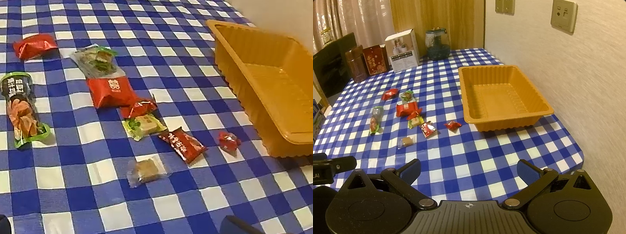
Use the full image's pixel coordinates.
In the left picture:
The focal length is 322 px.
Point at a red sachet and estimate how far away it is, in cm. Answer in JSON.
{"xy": [182, 143], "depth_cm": 36.0}
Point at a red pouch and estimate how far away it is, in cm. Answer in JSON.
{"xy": [110, 91], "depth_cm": 38.7}
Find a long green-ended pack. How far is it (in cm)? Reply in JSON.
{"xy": [22, 110], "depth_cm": 34.5}
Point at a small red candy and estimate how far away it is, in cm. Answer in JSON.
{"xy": [228, 141], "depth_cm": 36.9}
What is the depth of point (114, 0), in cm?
62.9
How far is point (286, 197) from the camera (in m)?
0.34
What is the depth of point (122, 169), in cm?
33.8
